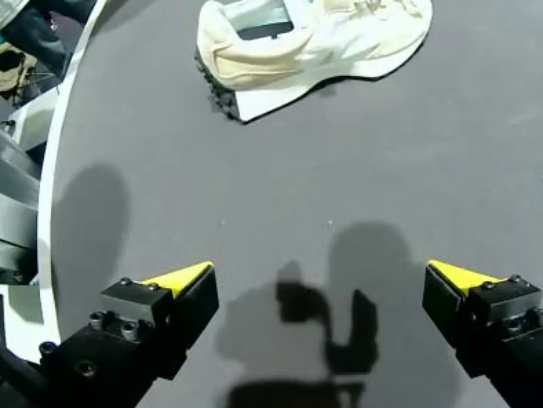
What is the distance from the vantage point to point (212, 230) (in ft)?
0.90

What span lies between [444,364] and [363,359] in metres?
0.08

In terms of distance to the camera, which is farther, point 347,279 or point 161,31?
point 161,31

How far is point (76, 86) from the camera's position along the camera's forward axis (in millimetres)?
378

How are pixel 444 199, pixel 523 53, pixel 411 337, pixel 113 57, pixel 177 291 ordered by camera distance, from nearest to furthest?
pixel 177 291 < pixel 411 337 < pixel 444 199 < pixel 523 53 < pixel 113 57

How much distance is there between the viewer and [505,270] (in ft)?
0.70

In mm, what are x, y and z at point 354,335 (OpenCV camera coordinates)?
(67, 116, 228)

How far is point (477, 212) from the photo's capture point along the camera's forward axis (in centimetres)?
23.4

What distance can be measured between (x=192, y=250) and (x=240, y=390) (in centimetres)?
14.1

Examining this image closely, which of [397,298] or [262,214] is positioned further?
[262,214]

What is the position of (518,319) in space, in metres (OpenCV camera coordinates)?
(0.068, 0.037, 0.057)

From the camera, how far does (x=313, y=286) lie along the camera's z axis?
0.25m

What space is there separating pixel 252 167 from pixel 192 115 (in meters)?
0.10

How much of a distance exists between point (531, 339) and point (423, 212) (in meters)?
0.21

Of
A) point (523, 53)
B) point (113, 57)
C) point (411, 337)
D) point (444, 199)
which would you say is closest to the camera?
point (411, 337)

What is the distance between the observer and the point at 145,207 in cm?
29.3

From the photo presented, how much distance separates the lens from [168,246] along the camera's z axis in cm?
27.7

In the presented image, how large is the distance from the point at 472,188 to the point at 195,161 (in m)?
0.28

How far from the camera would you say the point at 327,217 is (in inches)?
10.25

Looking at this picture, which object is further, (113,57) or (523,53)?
(113,57)

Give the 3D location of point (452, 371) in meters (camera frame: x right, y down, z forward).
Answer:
(0.155, 0.164, 0.200)

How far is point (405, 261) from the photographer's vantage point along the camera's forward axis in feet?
0.78

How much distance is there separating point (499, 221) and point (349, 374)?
0.21 metres
